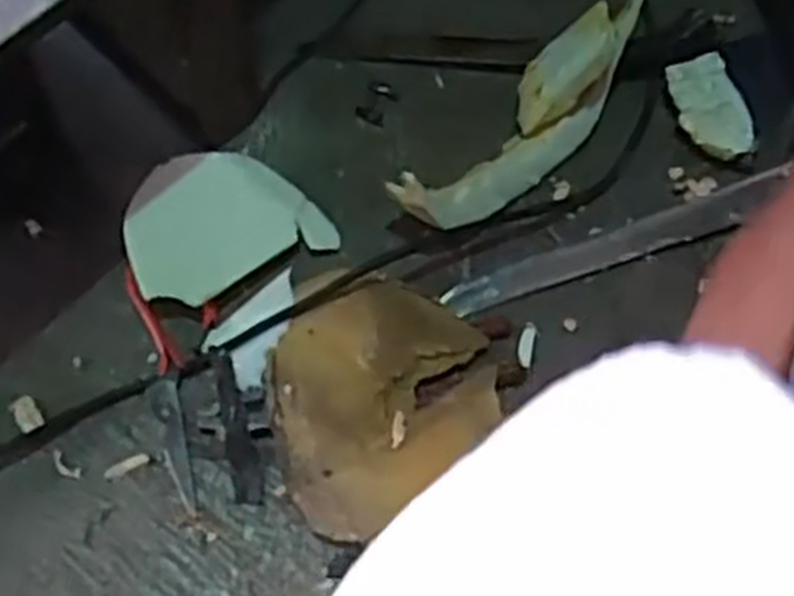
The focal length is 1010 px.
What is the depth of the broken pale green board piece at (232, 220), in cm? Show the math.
Endpoints: (140, 292), (326, 215)
Physical span ≈ 13.0 cm
Apparent span = sqrt((326 - 140)^2 + (292 - 215)^2) = 201 px
Depth = focal length * physical span / apparent span = 1010 * 13.0 / 201 = 65.3 cm
